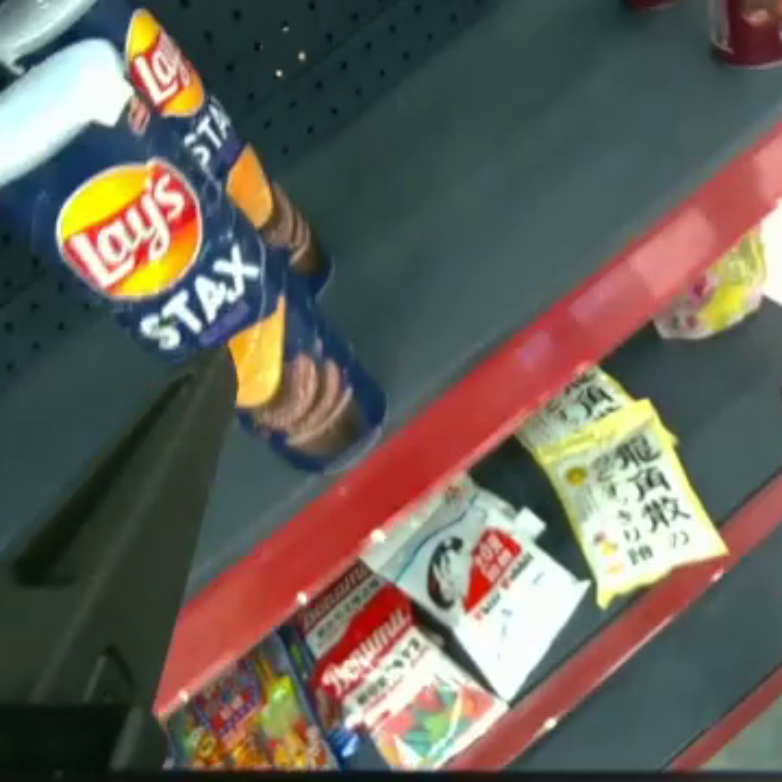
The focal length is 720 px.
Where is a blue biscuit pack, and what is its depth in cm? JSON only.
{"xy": [74, 159], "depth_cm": 22.2}
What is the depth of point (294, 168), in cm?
57.2
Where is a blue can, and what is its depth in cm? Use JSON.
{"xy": [170, 90], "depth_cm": 34.9}
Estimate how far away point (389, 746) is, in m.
0.695
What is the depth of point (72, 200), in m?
0.229
